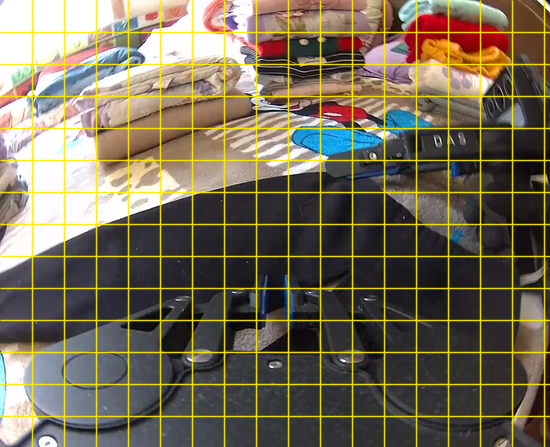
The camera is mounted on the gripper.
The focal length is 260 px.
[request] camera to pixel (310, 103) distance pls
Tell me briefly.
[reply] 402 mm.
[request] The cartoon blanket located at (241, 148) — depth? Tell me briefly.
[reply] That's 292 mm.
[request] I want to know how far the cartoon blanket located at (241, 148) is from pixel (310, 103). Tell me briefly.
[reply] Somewhere around 188 mm.
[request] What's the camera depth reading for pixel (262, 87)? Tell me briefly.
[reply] Pixel (262, 87) sits about 396 mm away.
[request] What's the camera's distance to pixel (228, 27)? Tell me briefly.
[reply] It's about 413 mm away.
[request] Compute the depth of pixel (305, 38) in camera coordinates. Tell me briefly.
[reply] Roughly 340 mm from the viewpoint.
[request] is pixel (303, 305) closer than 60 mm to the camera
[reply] No.
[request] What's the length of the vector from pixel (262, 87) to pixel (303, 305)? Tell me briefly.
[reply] Straight line: 396 mm.
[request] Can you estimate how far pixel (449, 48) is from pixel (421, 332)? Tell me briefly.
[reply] Close to 465 mm.
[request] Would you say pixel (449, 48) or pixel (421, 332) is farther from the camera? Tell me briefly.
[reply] That would be pixel (449, 48).
